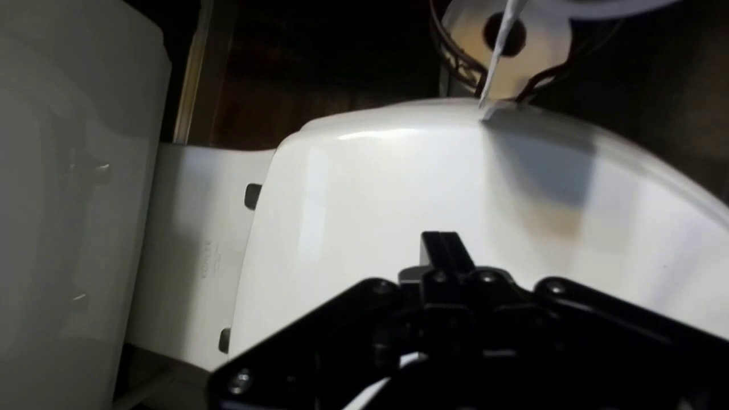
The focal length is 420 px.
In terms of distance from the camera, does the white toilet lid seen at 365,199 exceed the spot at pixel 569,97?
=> Nope
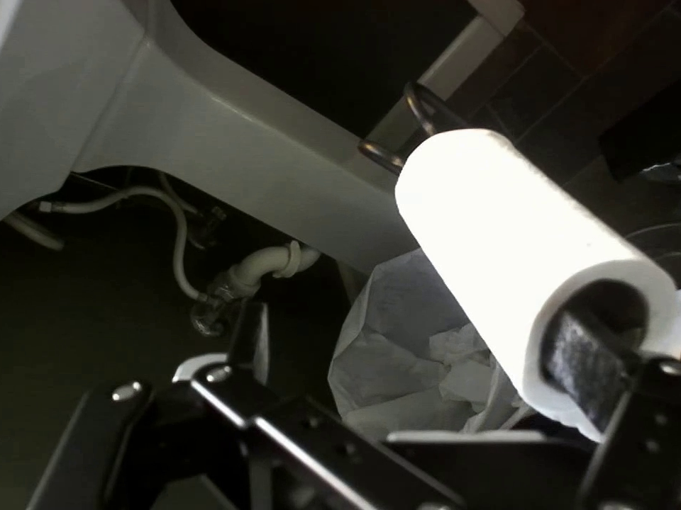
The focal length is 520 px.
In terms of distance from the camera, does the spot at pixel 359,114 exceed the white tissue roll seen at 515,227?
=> Yep
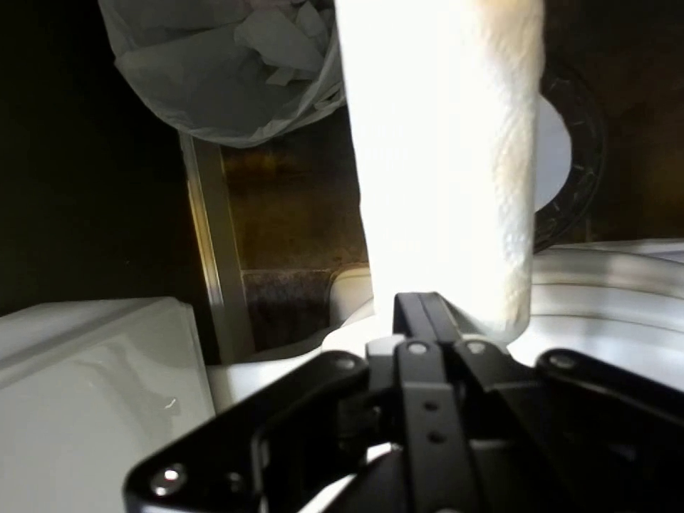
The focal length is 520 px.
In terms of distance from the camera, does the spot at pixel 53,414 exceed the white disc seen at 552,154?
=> Nope
